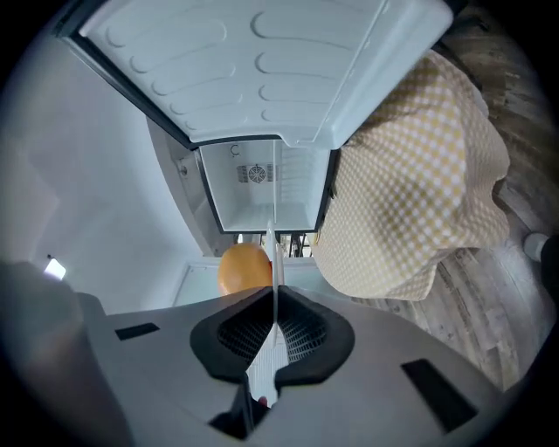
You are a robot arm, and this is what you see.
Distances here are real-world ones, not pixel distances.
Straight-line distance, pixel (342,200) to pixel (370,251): 20 centimeters.
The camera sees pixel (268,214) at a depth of 67 centimeters.
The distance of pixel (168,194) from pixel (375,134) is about 186 centimeters.
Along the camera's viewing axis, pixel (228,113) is 22 centimeters out.
